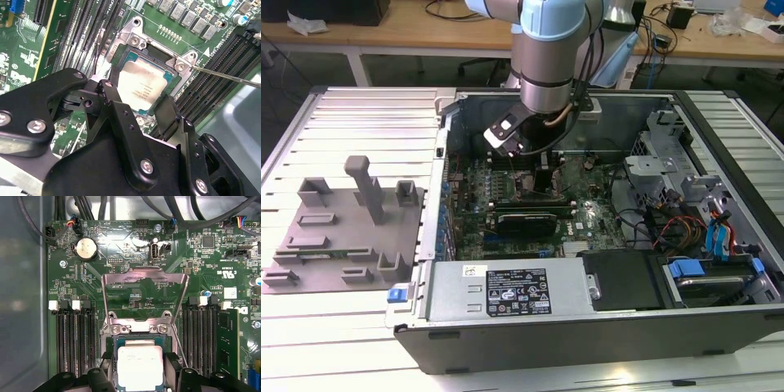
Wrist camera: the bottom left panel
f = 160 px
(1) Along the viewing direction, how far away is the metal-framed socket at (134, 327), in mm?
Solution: approximately 158 millimetres
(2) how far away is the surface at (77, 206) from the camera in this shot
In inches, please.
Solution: approximately 6.9 inches
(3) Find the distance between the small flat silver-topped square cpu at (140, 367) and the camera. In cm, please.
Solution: approximately 15.0 centimetres
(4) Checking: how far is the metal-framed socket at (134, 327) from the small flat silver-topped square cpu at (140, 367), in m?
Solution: approximately 0.037 metres
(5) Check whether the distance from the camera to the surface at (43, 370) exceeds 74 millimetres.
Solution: yes
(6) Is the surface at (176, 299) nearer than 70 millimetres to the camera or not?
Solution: no
